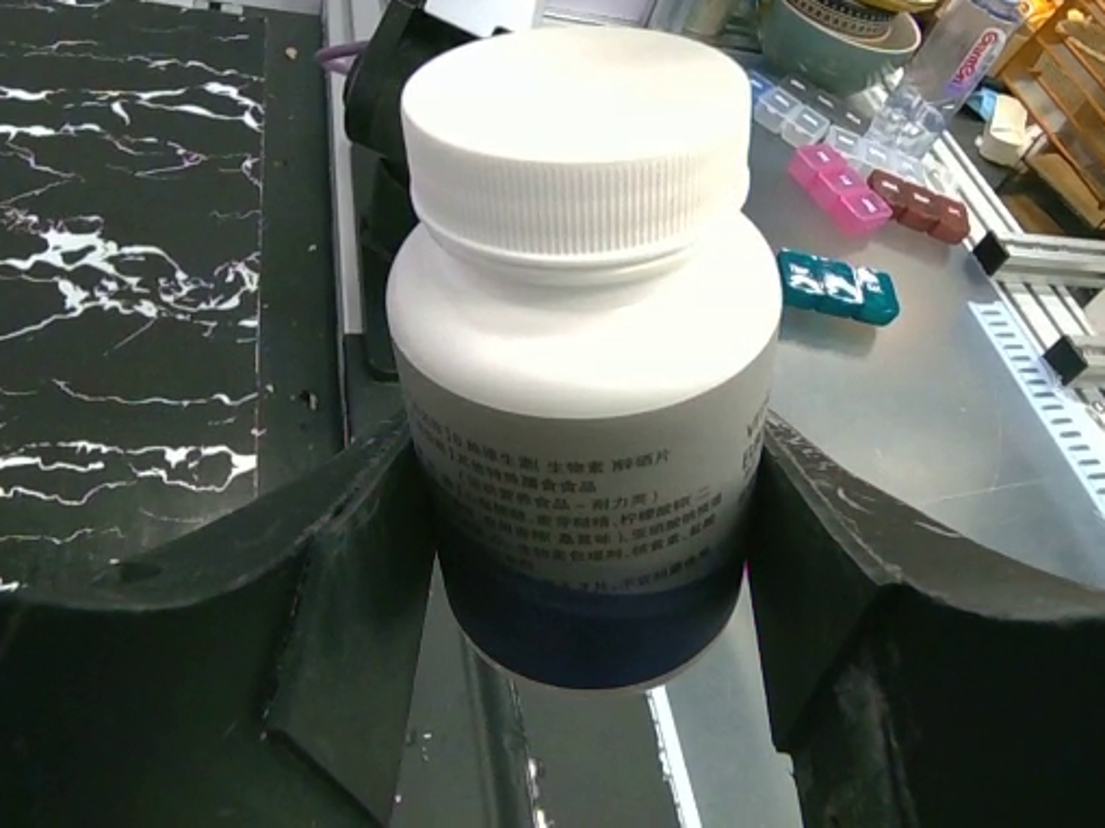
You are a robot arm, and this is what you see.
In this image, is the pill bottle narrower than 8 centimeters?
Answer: Yes
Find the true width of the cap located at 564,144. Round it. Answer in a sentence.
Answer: It measures about 4 centimeters.
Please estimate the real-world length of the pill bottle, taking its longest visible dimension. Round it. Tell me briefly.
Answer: About 9 centimeters.
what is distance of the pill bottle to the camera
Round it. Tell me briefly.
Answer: About 9 centimeters.
